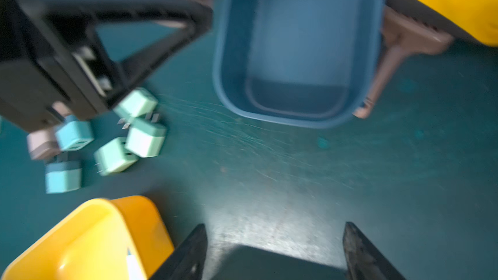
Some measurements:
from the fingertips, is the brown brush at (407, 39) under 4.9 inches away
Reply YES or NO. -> NO
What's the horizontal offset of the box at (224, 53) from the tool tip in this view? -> 5.5 centimeters left
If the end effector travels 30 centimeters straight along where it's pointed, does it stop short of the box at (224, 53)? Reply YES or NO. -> NO
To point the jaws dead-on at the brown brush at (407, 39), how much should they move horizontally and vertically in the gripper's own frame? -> 15.9 centimeters right and 7.4 centimeters up
